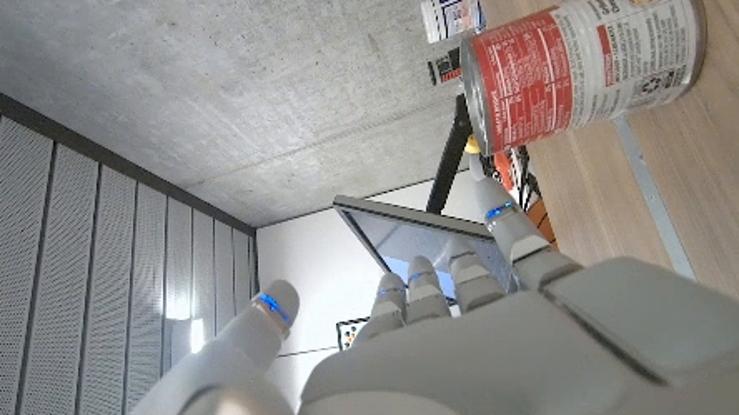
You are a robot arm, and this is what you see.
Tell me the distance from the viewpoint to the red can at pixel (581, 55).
I'd say 19.7 centimeters.
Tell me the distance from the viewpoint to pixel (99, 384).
I'd say 133.0 centimeters.
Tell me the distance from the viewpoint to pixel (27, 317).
I'd say 114.7 centimeters.
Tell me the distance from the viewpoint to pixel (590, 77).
I'd say 19.8 centimeters.
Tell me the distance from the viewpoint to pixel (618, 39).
I'd say 19.4 centimeters.
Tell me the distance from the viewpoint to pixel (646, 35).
I'd say 19.2 centimeters.
